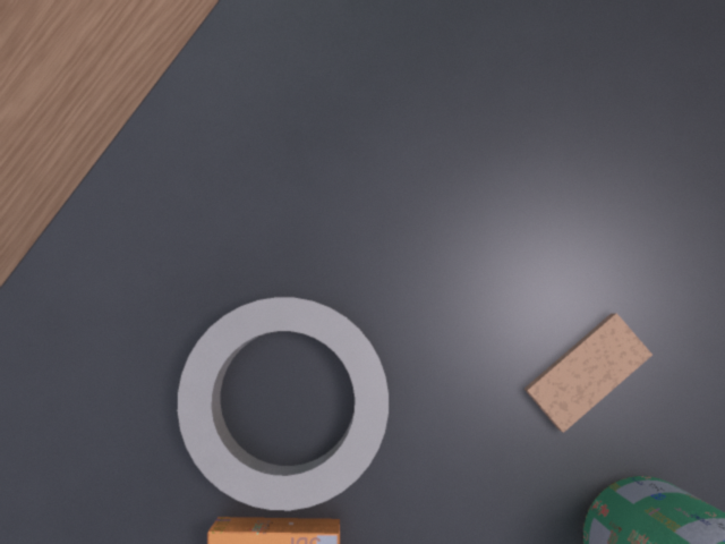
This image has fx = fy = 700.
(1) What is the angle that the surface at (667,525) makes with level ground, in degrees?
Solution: 90 deg
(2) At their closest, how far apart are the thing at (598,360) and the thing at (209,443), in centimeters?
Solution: 7.7 cm
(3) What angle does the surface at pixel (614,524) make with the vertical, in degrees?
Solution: 0 deg
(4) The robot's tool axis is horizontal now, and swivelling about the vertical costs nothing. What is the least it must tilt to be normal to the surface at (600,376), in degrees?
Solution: 90 deg
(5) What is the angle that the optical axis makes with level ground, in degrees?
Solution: 87 deg
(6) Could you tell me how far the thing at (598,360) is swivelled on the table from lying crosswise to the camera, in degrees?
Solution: 40 deg
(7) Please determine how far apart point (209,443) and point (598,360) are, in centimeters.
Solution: 21.6 cm
